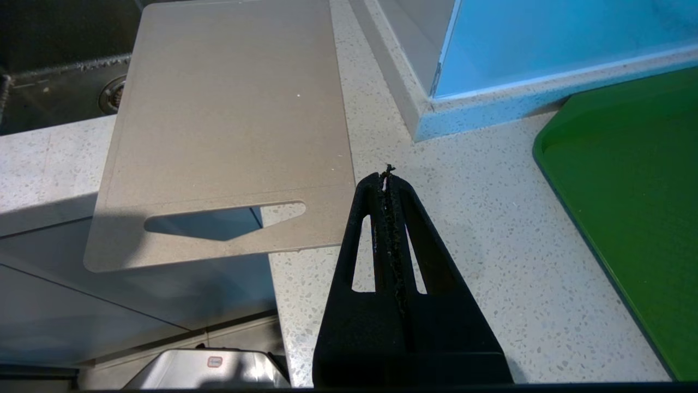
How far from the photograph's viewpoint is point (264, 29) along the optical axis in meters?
0.459

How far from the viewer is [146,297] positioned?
69.9 cm

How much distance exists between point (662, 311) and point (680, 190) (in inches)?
5.51

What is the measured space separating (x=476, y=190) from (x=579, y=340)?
155 mm

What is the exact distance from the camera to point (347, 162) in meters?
0.365

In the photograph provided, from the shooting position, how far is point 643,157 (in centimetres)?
37.6

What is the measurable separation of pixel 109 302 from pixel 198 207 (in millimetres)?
496

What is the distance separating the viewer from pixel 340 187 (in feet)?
1.154

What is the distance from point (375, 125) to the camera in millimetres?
391

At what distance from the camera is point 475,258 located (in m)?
0.320

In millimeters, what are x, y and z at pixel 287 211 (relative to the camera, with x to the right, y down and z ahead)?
(-62, 13, 344)

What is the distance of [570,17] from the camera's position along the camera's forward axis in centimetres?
30.1

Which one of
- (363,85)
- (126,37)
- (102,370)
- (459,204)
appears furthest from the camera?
(102,370)

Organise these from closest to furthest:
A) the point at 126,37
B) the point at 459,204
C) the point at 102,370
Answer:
1. the point at 459,204
2. the point at 126,37
3. the point at 102,370

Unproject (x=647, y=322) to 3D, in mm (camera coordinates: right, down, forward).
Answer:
(247, 103, 287)

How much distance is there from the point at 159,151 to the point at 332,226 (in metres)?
0.207

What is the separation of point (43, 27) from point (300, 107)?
24.62 inches

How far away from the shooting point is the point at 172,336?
1.064 meters

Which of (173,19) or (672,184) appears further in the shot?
(173,19)

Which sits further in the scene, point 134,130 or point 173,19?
point 173,19

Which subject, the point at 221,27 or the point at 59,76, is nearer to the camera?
the point at 221,27

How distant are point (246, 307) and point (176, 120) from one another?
0.711m

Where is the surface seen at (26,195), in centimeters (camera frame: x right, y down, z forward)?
(-33.0, -0.3, 35.3)
